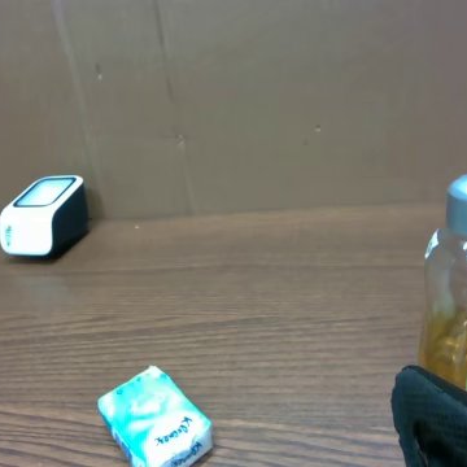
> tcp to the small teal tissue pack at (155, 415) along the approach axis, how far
About 132 millimetres.
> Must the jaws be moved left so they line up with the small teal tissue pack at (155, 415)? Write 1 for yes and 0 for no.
1
